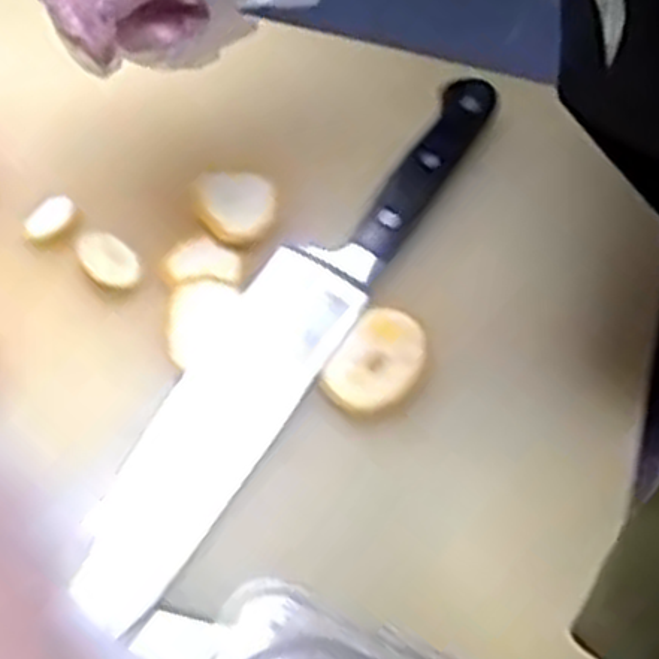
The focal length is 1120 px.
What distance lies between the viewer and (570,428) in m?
0.514

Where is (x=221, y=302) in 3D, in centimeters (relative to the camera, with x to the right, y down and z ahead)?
(-5.1, -1.3, 53.3)

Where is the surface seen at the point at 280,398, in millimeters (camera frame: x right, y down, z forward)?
(-23, 32, 523)

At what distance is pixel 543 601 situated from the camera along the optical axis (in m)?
0.475

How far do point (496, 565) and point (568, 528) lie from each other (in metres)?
0.035

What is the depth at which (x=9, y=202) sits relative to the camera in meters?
0.580

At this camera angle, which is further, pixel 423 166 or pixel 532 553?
pixel 423 166

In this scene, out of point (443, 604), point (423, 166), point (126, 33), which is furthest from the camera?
point (423, 166)

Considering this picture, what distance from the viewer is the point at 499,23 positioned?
0.597 metres

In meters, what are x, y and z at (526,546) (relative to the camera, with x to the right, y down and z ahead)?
(0.086, 0.095, 0.490)

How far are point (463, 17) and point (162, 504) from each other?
0.301m

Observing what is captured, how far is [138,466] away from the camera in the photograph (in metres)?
0.509

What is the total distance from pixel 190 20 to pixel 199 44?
0.011 metres

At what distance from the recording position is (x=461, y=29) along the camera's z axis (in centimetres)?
59.9

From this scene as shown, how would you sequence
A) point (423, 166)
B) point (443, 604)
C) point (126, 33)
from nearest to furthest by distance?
point (126, 33), point (443, 604), point (423, 166)

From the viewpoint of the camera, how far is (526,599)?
18.75 inches

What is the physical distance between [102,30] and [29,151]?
0.600ft

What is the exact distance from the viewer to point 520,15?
59.5cm

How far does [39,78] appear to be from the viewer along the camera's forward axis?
59.5 cm

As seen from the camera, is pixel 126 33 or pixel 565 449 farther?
pixel 565 449

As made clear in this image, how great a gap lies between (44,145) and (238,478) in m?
0.213

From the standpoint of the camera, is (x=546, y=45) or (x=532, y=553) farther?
(x=546, y=45)

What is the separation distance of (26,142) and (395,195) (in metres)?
0.199
